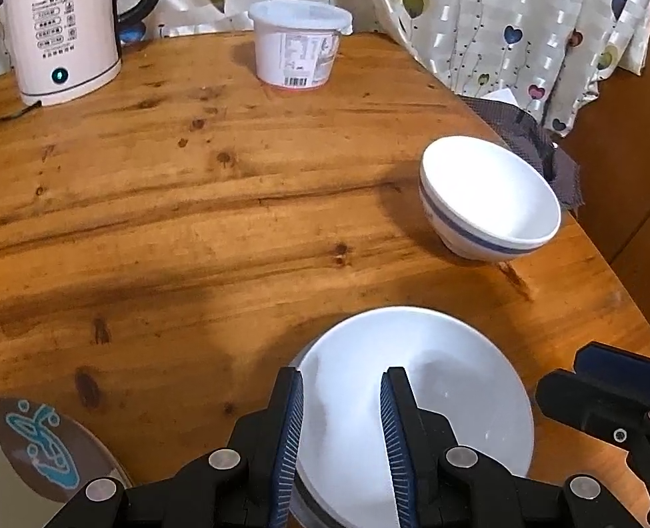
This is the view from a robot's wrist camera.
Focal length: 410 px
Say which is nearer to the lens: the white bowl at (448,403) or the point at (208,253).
the white bowl at (448,403)
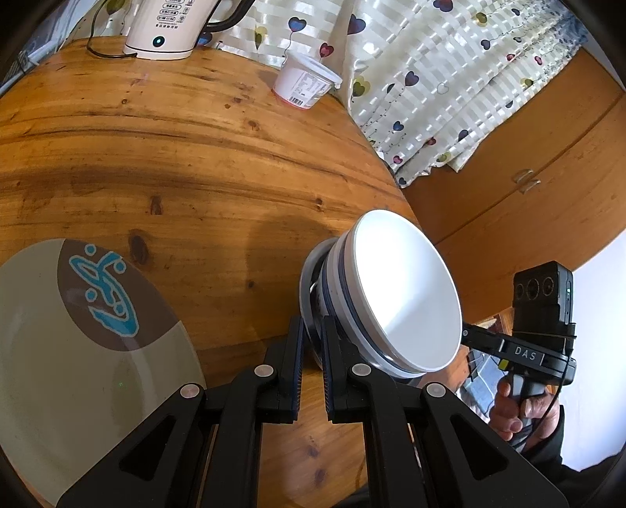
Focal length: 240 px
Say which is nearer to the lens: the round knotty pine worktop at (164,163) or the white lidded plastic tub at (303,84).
the round knotty pine worktop
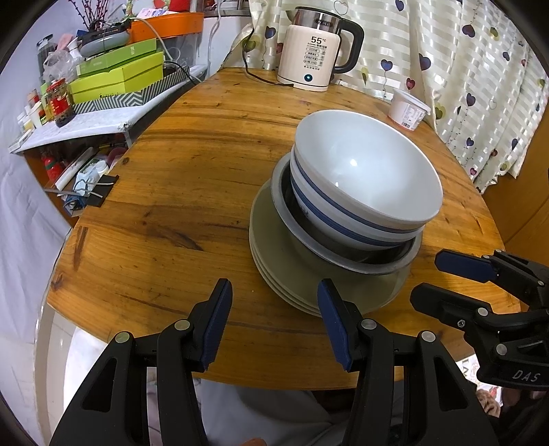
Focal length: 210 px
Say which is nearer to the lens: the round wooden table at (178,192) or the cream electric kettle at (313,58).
the round wooden table
